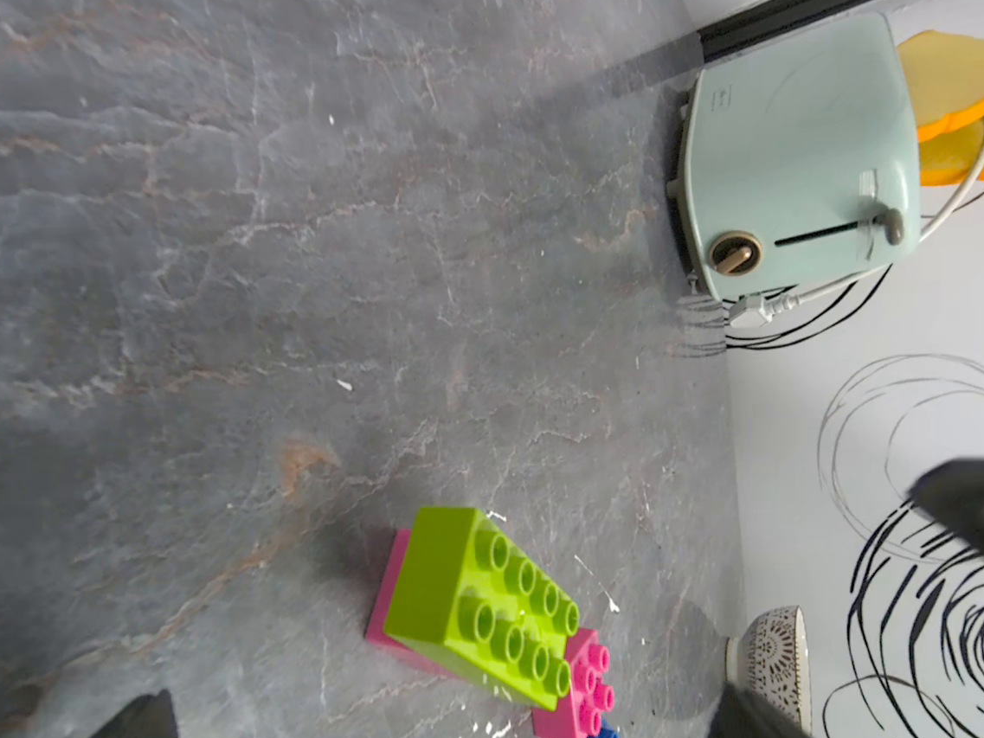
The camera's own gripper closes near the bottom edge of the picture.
Query: How far is the pink brick at (571, 723) from where the fingertips are (mm)?
Result: 157
Query: How far is the lime oblong studded brick at (479, 612) from where the fingertips are (mm)?
Result: 41
